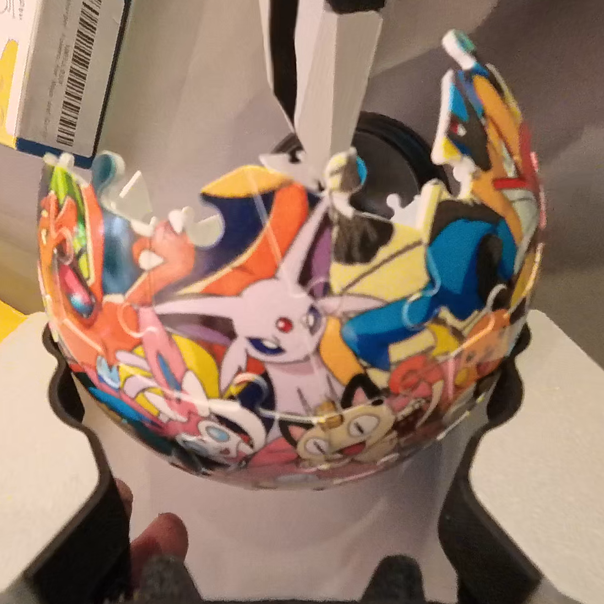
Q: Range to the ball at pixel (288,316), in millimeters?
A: 65
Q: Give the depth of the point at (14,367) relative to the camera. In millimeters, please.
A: 91
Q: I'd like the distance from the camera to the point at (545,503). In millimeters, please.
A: 66
